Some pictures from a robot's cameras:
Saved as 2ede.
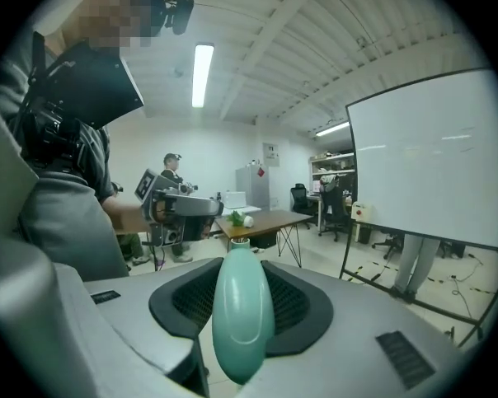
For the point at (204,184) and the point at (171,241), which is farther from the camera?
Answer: The point at (204,184).
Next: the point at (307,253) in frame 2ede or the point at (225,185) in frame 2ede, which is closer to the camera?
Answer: The point at (307,253) in frame 2ede.
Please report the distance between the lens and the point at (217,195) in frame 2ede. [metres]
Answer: 3.2 m.
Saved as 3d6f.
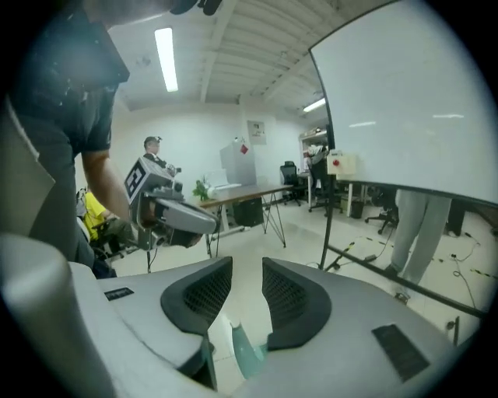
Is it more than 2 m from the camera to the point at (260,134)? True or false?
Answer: True.
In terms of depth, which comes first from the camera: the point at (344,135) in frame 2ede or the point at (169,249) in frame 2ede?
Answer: The point at (169,249) in frame 2ede.
